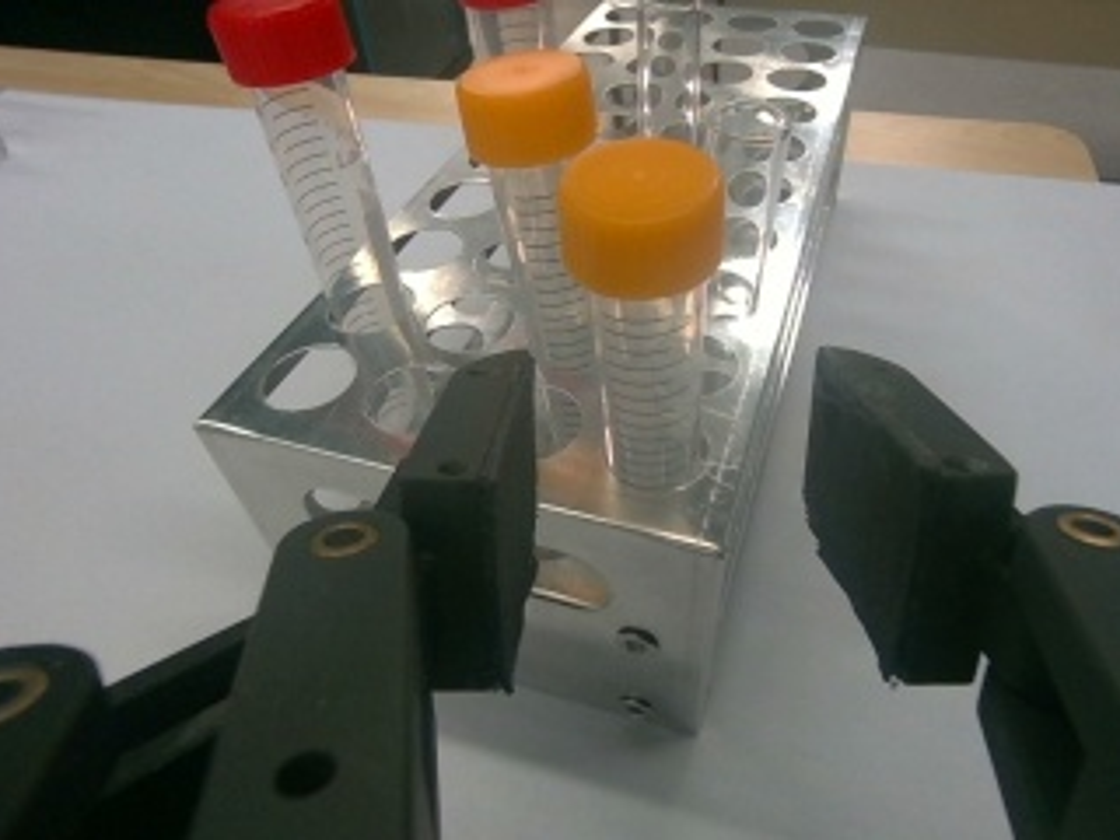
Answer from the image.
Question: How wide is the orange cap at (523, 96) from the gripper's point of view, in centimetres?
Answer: 1.9 centimetres

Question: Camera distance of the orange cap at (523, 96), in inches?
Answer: 4.3 inches

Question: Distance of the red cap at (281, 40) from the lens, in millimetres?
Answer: 120 millimetres

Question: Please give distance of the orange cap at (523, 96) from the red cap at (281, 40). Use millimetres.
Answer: 43 millimetres

